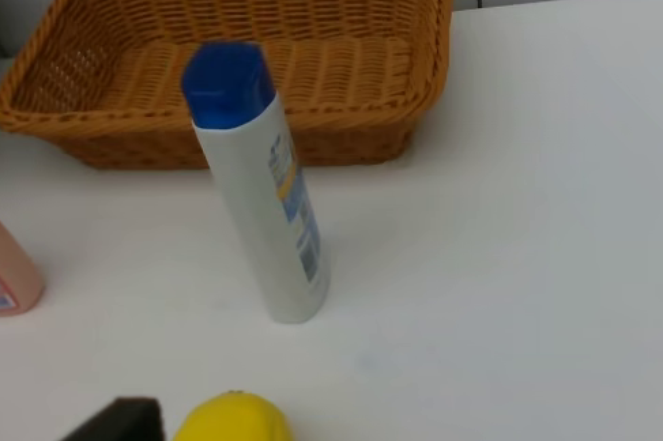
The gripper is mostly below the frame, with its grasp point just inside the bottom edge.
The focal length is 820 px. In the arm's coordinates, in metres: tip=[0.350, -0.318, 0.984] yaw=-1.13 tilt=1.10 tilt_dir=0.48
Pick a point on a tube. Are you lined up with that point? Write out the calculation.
Tube: at (256, 184)
Spot straight below the gripper: below the picture
Gap right in the picture ≈ -0.096 m
Gap up in the picture ≈ 0.213 m
Picture right, in the arm's axes = (cos(yaw), sin(yaw)) = (cos(-1.13), sin(-1.13)) = (0.427, -0.904)
Picture up, in the arm's axes = (-sin(yaw), cos(yaw)) = (0.904, 0.427)
Move = gap right × picture right + gap up × picture up = -0.096 × (0.427, -0.904) + 0.213 × (0.904, 0.427) = (0.152, 0.178) m
New position = tip + move = (0.350, -0.318) + (0.152, 0.178) = (0.502, -0.140) m
Length of the move = √(0.152² + 0.178²) = 0.234 m
Lined up (within 0.02 m)? 0.234 ≥ 0.02, so no
